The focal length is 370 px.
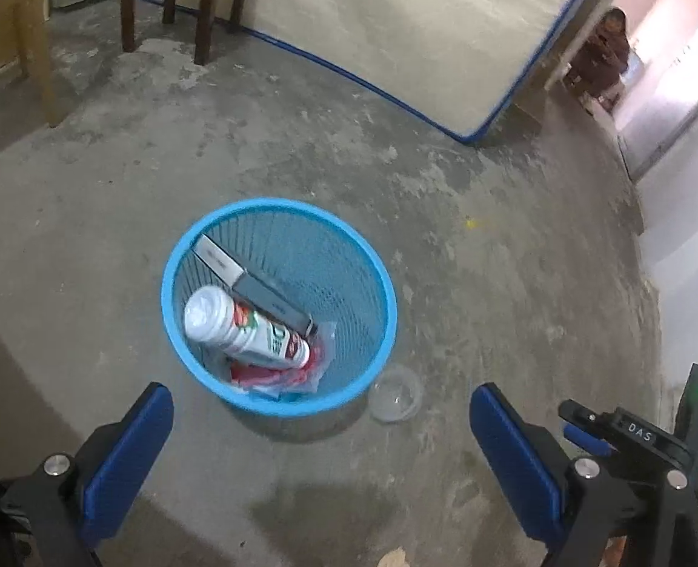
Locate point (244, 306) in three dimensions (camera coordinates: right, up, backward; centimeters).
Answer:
(-11.0, -2.4, -38.1)

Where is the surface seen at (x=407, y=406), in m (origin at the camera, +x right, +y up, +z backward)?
(0.097, -0.200, -0.580)

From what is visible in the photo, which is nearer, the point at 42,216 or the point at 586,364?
the point at 42,216

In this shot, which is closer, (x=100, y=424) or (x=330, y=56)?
(x=100, y=424)

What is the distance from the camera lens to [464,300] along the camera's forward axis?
2.414 feet

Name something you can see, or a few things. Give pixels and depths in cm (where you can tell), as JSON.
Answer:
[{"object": "wooden chair", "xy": [37, 31]}, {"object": "clear plastic lid", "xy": [397, 395]}, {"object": "flat box", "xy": [220, 258], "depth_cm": 35.4}, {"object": "blue mesh trash basket", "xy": [381, 298]}, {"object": "white bottle", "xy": [245, 328], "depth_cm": 37.5}, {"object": "doorway", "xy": [681, 62]}]

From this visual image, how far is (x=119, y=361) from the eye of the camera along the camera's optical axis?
45.2 cm

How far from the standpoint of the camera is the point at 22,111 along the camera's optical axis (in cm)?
57.9

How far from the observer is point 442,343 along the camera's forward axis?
2.181 ft

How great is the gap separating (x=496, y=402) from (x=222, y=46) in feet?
3.908

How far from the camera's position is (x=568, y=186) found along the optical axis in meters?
1.234

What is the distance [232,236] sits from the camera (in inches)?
16.59

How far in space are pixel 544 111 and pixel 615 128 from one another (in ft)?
5.303

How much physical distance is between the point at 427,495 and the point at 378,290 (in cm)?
35.3

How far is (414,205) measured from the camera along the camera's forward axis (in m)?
0.823

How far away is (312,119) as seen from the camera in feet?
2.816

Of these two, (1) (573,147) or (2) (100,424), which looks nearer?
(2) (100,424)

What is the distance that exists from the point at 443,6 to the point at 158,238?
0.887m
